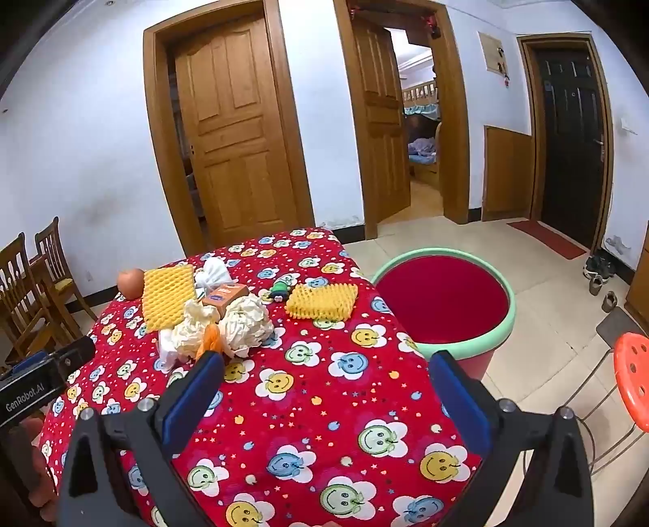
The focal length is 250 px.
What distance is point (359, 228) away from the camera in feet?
5.812

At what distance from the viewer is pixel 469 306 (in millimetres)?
422

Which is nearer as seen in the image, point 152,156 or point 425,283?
point 425,283

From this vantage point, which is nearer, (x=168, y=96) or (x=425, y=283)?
(x=425, y=283)

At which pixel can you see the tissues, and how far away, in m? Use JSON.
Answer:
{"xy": [243, 320], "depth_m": 0.250}

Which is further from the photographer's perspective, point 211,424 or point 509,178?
point 509,178

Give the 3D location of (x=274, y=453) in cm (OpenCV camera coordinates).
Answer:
(-4.0, 13.6, 16.0)

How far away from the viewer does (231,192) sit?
175.4 centimetres

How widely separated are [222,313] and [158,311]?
89 mm

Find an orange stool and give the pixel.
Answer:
[633,377]

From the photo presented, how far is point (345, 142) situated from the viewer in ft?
4.695

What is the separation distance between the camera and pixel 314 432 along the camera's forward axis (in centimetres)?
17.5

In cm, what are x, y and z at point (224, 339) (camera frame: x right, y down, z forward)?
(-10.2, 5.8, 23.4)

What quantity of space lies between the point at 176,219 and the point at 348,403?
1.743 meters

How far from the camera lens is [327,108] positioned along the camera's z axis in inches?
50.96

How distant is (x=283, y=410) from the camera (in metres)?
0.196

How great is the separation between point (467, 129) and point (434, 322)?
72.54 inches

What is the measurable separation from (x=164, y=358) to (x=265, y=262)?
0.268 meters

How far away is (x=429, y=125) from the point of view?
3044 millimetres
